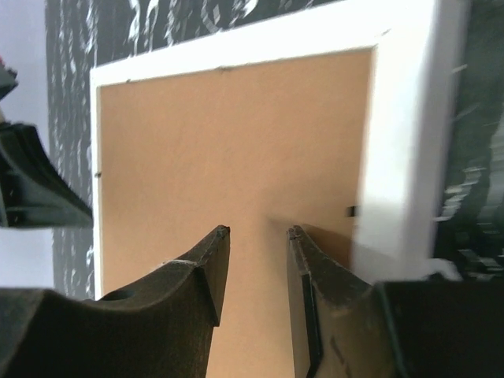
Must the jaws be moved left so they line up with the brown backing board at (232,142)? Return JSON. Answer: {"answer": true}
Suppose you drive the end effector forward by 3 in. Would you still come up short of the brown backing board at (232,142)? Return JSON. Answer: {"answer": false}
